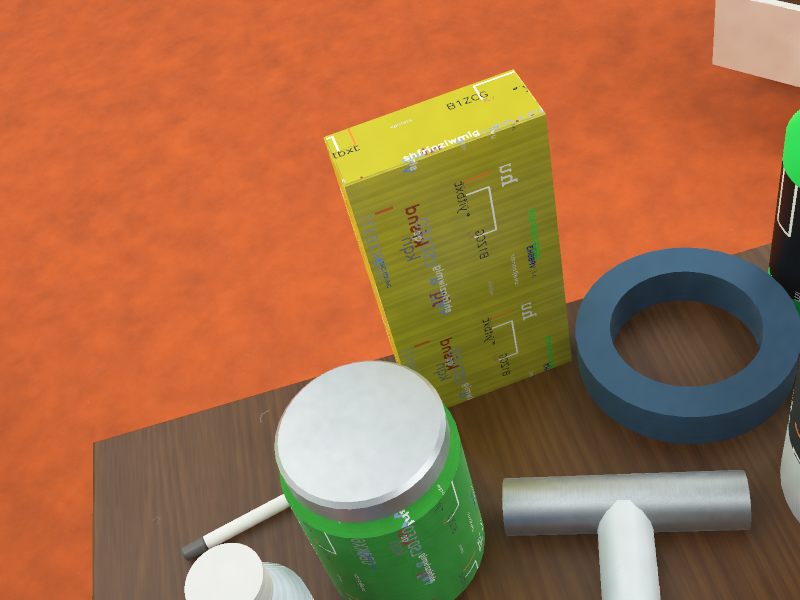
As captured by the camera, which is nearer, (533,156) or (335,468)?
(335,468)

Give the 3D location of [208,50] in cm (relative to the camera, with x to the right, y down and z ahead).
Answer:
(-40.4, -52.6, 206.4)

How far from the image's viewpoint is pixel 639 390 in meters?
0.484

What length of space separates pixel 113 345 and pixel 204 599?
1255 millimetres

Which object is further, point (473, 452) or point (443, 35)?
point (443, 35)

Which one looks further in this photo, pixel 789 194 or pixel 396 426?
pixel 789 194

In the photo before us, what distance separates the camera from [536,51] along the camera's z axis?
1839 mm

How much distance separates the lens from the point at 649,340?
1.744 ft

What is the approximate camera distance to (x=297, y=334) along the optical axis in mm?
1489

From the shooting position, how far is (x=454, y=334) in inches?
19.16

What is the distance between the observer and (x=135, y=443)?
55.4cm

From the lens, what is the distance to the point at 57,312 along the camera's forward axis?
5.332ft

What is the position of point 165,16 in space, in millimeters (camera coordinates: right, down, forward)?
(-525, -634, 2191)

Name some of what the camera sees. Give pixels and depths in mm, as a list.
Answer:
- box (460,235): 440 mm

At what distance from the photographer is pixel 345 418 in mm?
405

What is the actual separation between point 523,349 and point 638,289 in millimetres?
75

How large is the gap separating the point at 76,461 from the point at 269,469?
3.221ft
